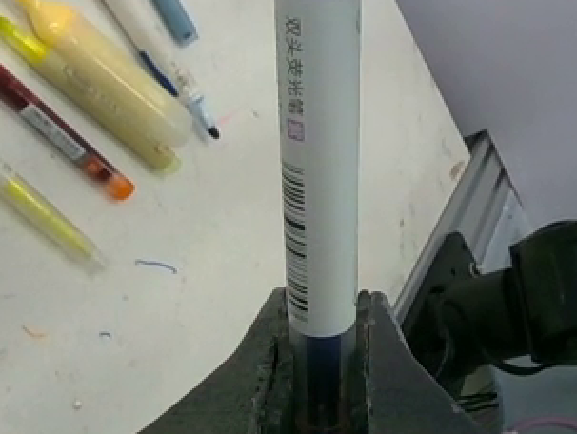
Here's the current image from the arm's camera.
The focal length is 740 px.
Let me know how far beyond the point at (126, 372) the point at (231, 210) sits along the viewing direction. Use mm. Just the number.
85
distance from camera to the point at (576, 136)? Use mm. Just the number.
735
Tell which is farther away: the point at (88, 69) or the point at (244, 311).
point at (244, 311)
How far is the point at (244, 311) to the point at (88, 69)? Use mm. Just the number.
141
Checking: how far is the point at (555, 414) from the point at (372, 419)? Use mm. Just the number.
654
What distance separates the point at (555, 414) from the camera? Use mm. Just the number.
674
